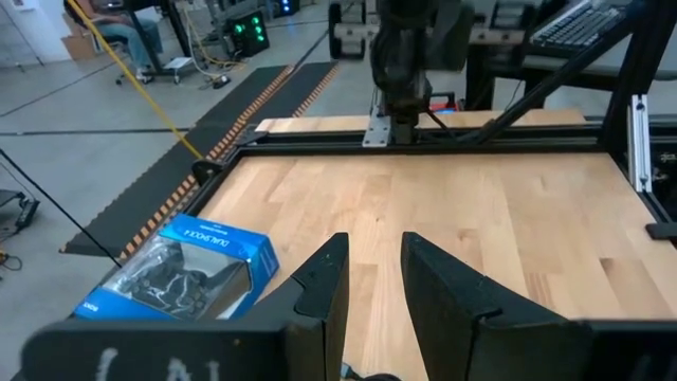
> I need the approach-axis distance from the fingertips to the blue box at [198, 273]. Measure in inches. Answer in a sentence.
Ignoring sideways offset, the blue box at [198, 273] is ahead of the fingertips along the gripper's axis by 10.8in.
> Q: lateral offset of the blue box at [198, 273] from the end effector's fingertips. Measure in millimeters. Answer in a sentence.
The lateral move that lines the hand up with the blue box at [198, 273] is 192mm left.
